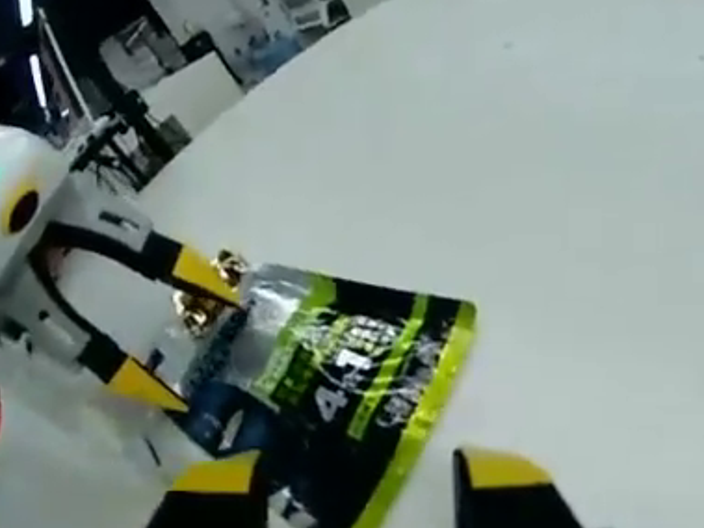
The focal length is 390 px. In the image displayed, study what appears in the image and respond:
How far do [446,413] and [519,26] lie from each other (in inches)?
16.54

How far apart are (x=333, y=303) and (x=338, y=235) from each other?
55 millimetres

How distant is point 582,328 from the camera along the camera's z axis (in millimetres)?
134

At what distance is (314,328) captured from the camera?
7.74 inches

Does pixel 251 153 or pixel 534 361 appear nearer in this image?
pixel 534 361

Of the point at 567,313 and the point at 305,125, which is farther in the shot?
the point at 305,125

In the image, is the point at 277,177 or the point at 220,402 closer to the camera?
the point at 220,402

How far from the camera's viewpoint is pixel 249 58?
329.7 cm

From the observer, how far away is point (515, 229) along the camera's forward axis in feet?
0.60

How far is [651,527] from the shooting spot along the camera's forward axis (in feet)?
0.25

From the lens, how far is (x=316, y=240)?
0.816 ft

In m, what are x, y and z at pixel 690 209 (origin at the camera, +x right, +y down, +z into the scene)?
(0.165, -0.029, 0.137)

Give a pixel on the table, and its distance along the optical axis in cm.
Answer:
(664, 171), 15.7 cm

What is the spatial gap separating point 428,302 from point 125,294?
0.31m

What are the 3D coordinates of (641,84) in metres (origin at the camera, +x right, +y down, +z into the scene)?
(0.212, -0.136, 0.207)

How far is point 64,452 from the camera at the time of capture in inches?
9.33

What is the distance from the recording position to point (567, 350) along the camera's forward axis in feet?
0.43

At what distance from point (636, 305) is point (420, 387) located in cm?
9.6

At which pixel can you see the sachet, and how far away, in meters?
[331,376], 0.172 meters
